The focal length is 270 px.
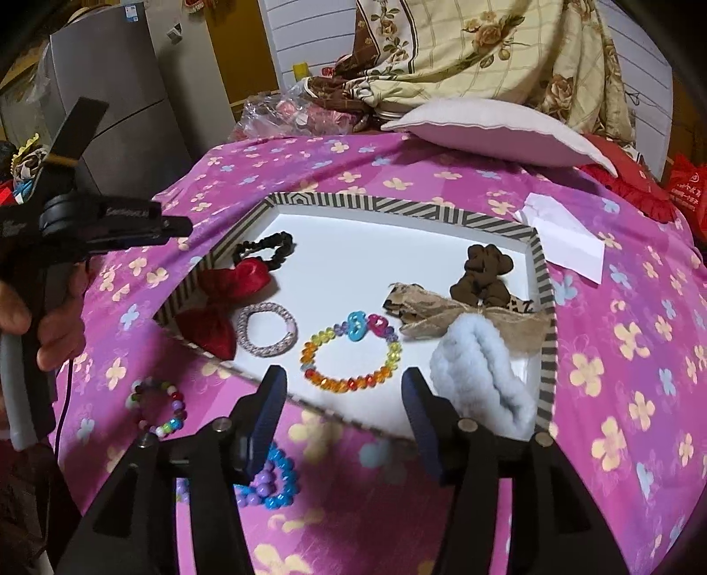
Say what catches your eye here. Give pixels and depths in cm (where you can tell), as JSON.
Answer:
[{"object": "striped-rim white tray", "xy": [398, 208], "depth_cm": 28.3}, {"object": "leopard bow", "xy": [442, 310], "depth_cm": 18.1}, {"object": "black scrunchie", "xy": [268, 242], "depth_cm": 30.6}, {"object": "lilac hair tie", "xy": [266, 330]}, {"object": "brown scrunchie", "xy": [486, 274], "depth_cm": 19.3}, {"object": "pale pillow", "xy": [495, 133], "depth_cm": 31.5}]

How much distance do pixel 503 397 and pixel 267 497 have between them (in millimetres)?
158

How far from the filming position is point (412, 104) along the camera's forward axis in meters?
0.59

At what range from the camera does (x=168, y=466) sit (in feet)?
0.20

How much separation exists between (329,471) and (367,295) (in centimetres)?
15.1

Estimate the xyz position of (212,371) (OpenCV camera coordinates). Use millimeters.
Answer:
(-114, 62, 217)

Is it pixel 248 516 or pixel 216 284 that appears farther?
pixel 216 284

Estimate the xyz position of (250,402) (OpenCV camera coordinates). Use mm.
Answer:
(-33, 36, 89)

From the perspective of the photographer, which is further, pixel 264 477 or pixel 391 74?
pixel 391 74

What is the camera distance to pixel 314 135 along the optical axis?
0.73 meters

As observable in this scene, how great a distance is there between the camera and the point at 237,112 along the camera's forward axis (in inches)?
42.67

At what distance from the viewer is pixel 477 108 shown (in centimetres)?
32.7

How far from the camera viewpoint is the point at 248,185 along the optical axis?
483 millimetres

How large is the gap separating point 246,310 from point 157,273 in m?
0.20

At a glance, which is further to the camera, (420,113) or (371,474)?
(420,113)

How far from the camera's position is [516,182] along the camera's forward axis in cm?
35.3

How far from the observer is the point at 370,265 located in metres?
0.27

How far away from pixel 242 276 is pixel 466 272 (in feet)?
0.69
